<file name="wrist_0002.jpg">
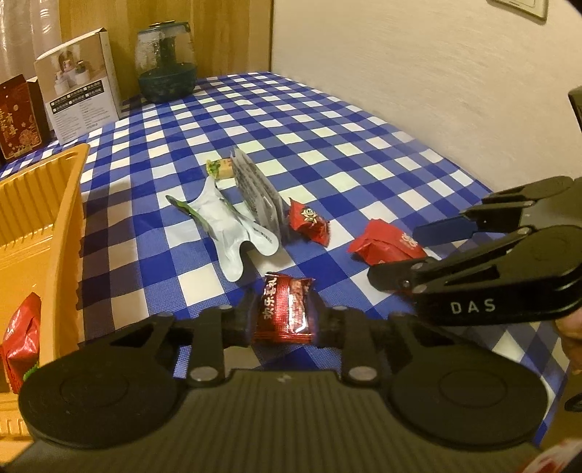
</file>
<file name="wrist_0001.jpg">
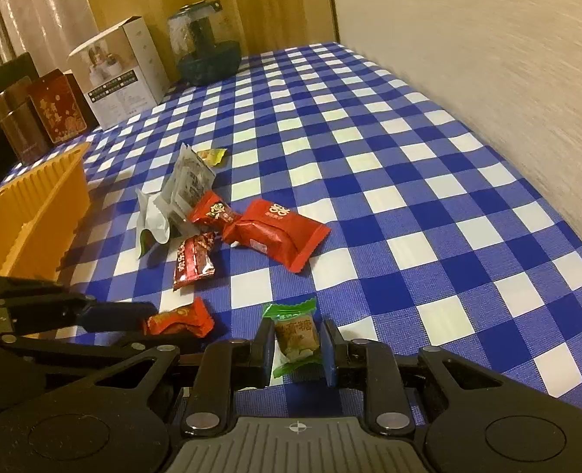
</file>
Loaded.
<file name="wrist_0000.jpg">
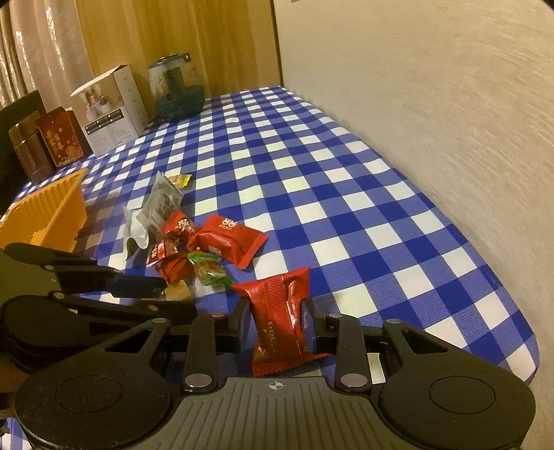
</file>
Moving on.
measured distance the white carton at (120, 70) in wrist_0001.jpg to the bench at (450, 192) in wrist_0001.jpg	22 inches
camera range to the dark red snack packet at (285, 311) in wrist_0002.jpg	6 inches
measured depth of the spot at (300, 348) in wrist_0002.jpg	6 inches
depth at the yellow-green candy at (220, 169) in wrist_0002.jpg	11 inches
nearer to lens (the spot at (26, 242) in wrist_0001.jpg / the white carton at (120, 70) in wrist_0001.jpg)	the spot at (26, 242) in wrist_0001.jpg
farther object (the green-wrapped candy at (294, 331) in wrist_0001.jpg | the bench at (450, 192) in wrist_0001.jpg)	the bench
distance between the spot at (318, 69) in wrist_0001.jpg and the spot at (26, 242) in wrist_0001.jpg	20 inches
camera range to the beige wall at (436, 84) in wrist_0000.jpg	8 inches
